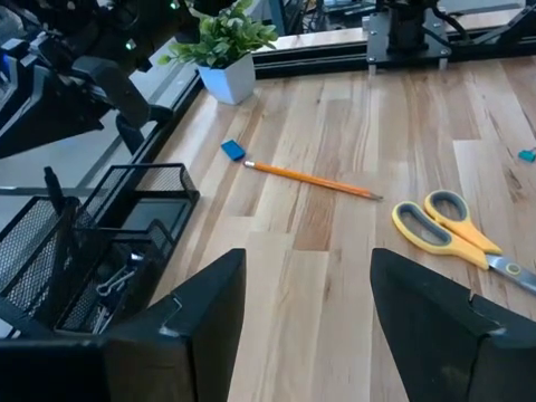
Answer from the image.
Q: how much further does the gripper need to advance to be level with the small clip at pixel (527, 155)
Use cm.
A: 28.9
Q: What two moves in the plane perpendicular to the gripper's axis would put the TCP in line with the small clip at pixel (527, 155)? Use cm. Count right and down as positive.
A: 25.5, 2.9
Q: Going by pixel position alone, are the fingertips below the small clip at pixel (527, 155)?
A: yes
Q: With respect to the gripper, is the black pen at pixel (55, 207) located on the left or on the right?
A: left
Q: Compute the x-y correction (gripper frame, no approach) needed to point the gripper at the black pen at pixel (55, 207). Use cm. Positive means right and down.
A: -22.0, 6.0
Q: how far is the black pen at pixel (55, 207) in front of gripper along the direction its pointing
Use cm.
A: 21.2
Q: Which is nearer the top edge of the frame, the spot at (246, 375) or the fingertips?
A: the fingertips
